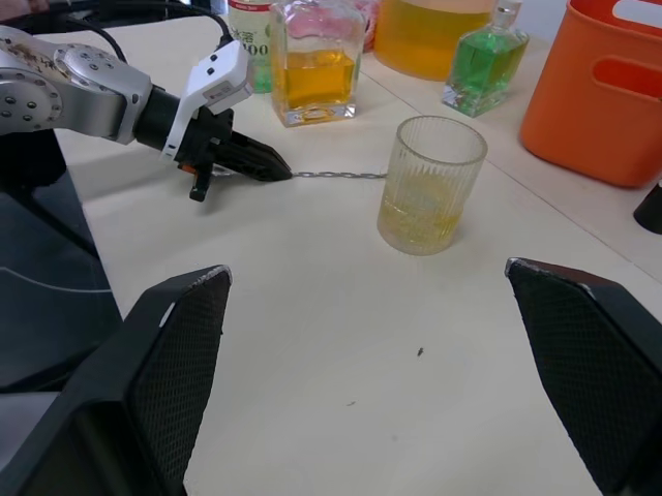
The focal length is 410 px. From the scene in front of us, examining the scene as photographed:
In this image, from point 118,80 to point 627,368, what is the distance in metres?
0.34

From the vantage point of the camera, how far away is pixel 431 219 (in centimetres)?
32.0

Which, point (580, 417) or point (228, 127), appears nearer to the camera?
point (580, 417)

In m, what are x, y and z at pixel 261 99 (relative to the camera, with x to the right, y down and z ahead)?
(-0.082, -0.176, 0.500)

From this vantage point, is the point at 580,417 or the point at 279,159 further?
the point at 279,159

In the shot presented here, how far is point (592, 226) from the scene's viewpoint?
0.39 metres

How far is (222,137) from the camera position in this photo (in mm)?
340

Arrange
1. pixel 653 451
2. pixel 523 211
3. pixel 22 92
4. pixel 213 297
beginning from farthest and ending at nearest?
pixel 523 211 → pixel 22 92 → pixel 213 297 → pixel 653 451

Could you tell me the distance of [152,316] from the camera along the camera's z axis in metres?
0.07

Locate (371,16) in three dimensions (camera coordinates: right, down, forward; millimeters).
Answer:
(67, -342, 609)

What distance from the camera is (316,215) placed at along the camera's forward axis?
0.37m

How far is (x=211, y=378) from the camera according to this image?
0.288 feet

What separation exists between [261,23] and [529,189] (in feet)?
1.14

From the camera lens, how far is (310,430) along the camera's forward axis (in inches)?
9.29

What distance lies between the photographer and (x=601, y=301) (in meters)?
0.07

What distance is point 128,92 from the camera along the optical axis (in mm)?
302

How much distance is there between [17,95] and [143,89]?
0.08 meters

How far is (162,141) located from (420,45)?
1.305ft

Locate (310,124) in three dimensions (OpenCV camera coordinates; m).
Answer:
(-0.020, -0.138, 0.473)

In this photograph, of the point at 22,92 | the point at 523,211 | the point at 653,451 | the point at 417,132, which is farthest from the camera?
the point at 523,211

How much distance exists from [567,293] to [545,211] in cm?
36.6

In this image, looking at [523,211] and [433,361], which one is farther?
[523,211]

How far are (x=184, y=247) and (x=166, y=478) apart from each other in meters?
0.28
